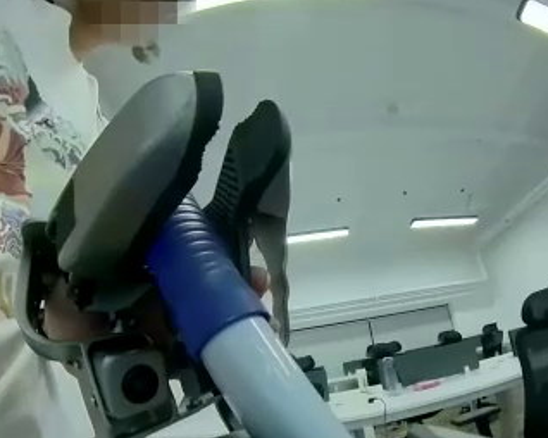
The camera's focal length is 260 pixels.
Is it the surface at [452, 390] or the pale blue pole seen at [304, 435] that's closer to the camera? the pale blue pole seen at [304, 435]
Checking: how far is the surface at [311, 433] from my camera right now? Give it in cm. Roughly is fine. roughly 6 cm
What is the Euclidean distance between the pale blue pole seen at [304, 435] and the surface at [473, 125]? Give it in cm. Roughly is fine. roughly 407 cm
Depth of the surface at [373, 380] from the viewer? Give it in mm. roughly 2764 mm
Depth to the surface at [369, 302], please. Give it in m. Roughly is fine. roughly 4.51 m
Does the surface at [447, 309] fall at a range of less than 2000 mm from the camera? nope
